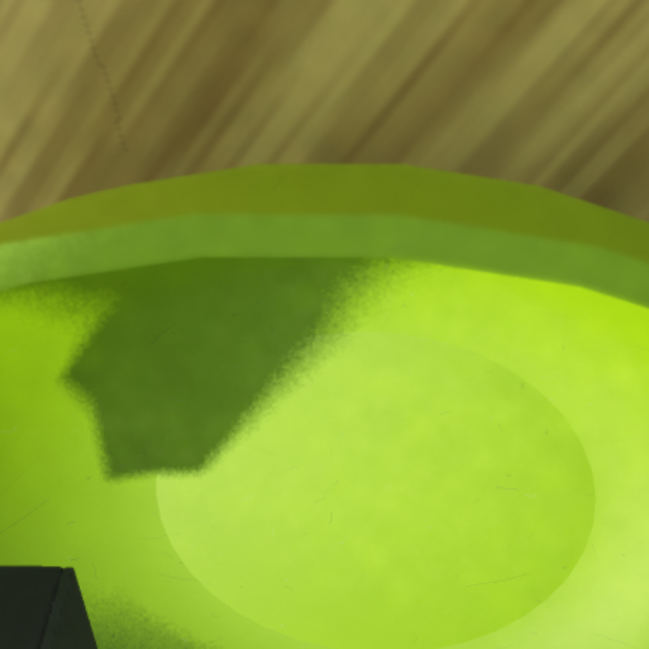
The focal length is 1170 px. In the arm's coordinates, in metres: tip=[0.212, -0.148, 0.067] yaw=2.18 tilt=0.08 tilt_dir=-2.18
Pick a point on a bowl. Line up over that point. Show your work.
Bowl: pixel (371, 461)
Where the gripper would land: (419, 493)
Error right in the image ~ -0.006 m
Error up in the image ~ 0.005 m
Image right, in the arm's axes = (cos(yaw), sin(yaw)) = (cos(2.18), sin(2.18)) = (-0.572, 0.820)
Image up, in the arm's axes = (-sin(yaw), cos(yaw)) = (-0.820, -0.572)
Move = error right * image right + error up * image up = -0.006 * (-0.572, 0.820) + 0.005 * (-0.820, -0.572) = (-0.001, -0.008) m
New position = tip + move = (0.212, -0.148) + (-0.001, -0.008) = (0.211, -0.156) m
Distance to move = sqrt((-0.001)**2 + (-0.008)**2) = 0.008 m
Already lined up (within 0.02 m)? 0.008 < 0.02, so yes
